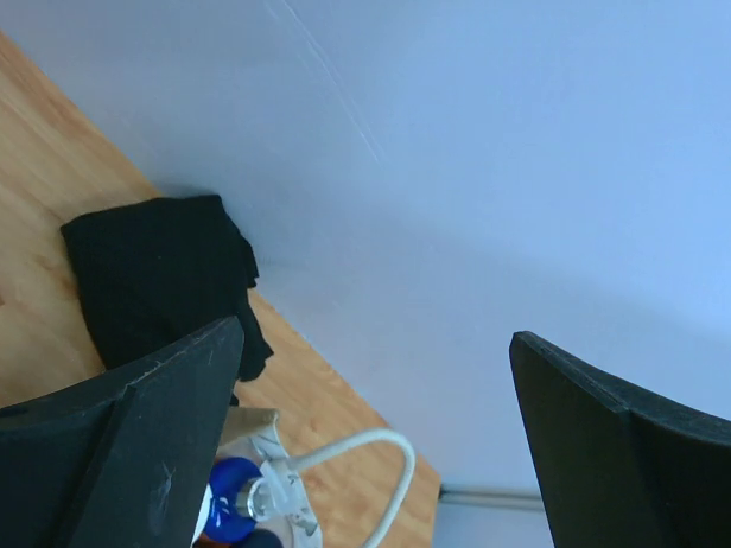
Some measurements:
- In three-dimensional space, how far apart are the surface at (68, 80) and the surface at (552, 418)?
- Somewhere around 18.2 inches.
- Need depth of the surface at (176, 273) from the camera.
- Estimated at 16.3 inches.
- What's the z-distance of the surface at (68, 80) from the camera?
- 15.8 inches.
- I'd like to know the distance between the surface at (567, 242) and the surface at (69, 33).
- About 17.3 inches, straight-line.
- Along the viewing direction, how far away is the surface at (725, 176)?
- Looks like 12.4 inches.
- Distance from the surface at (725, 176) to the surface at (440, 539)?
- approx 32.0 inches
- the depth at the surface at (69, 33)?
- About 14.4 inches from the camera.
